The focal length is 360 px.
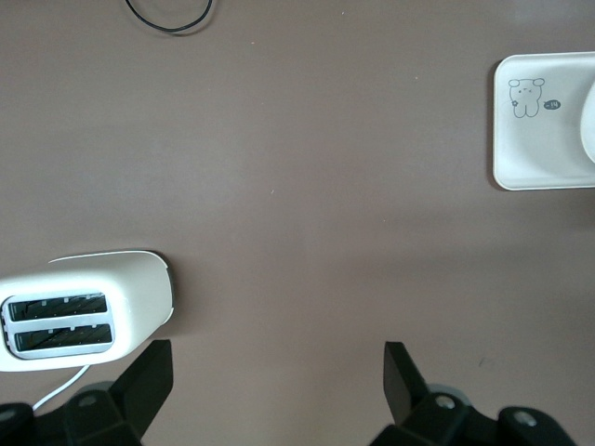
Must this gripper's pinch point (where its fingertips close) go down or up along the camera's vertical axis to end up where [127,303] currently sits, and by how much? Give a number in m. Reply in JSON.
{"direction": "down", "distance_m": 0.040}

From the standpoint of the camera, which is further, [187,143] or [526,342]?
[526,342]

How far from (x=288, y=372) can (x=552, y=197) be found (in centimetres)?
55.5

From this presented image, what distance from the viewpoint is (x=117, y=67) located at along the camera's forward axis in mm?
590

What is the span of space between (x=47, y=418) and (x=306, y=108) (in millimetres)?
564

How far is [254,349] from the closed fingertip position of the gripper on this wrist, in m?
0.504

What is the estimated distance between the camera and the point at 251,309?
63.2 centimetres

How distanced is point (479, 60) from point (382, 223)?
1.032ft

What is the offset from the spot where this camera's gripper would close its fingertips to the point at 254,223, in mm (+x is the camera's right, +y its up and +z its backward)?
(-69, 68, -453)

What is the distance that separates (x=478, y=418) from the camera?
0.105 m

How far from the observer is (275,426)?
0.653 meters

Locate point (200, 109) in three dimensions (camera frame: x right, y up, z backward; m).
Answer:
(-0.167, 0.196, -0.598)

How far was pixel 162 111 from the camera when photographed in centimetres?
59.8

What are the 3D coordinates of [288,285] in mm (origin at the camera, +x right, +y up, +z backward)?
(-20, -102, -628)

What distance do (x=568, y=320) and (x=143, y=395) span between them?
0.751m

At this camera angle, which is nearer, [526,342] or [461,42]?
[461,42]

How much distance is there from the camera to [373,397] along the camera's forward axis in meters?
0.650

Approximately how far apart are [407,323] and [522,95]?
1.425 ft

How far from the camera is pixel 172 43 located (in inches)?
23.12

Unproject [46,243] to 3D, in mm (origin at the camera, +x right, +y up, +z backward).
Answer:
(-439, -29, -616)

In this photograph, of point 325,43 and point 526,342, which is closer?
point 325,43

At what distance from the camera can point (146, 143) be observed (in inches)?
23.71

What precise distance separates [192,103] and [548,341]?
0.750 meters

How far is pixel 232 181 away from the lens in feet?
2.002

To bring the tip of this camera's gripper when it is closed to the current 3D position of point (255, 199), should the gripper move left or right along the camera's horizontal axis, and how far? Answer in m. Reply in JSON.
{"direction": "left", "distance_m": 0.066}
